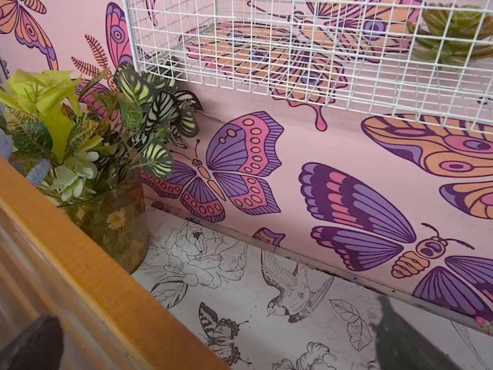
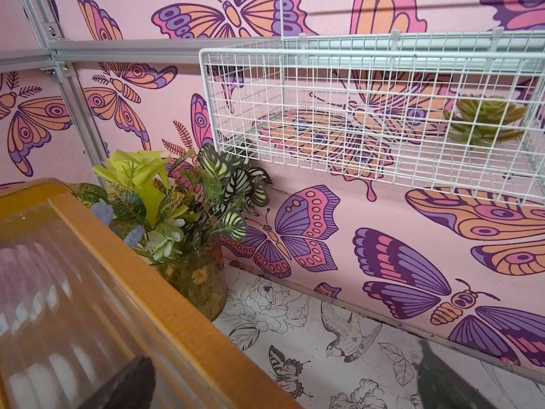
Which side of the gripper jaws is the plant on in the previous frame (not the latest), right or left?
right
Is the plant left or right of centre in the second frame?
right
